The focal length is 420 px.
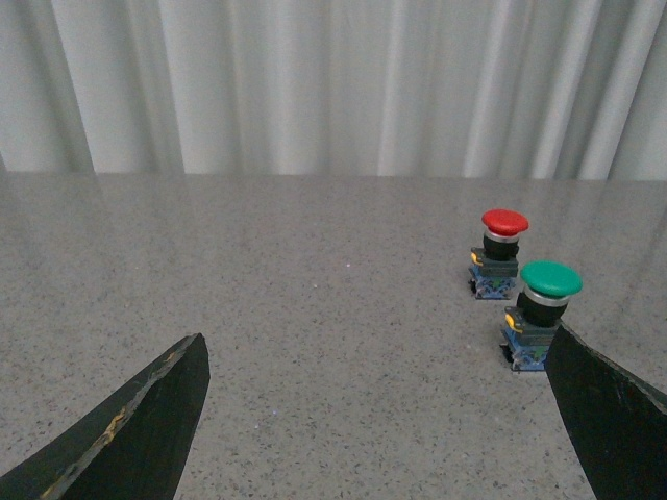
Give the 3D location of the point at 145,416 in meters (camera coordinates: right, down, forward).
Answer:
(-0.033, 0.028, 0.072)

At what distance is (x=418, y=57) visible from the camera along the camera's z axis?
2.007 feet

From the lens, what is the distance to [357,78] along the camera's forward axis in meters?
0.635

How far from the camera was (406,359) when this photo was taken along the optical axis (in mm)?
311

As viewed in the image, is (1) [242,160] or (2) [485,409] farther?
(1) [242,160]

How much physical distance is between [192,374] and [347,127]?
630mm

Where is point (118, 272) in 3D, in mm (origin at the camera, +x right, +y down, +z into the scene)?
(-217, 16, 418)

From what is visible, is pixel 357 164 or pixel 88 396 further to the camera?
pixel 357 164

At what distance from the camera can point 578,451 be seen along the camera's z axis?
0.089 meters

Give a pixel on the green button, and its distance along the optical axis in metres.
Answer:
(542, 313), 0.277 metres

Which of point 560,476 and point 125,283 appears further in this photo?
point 125,283

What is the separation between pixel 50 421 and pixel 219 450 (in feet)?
0.372

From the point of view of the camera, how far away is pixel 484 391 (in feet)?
0.937

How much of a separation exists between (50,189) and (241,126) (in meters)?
0.307

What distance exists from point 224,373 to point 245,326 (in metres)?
0.054

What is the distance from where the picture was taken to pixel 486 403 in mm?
275

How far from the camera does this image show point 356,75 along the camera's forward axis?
634mm

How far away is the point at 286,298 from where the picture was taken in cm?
38.0
